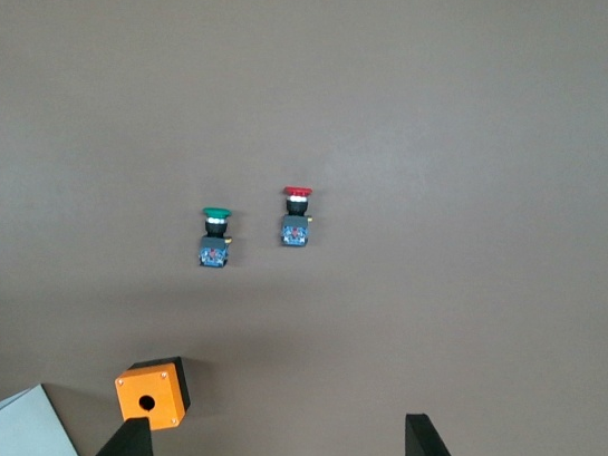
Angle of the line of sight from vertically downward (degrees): 2
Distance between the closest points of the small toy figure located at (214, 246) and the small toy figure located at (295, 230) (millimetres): 70
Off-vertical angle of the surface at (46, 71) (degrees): 90
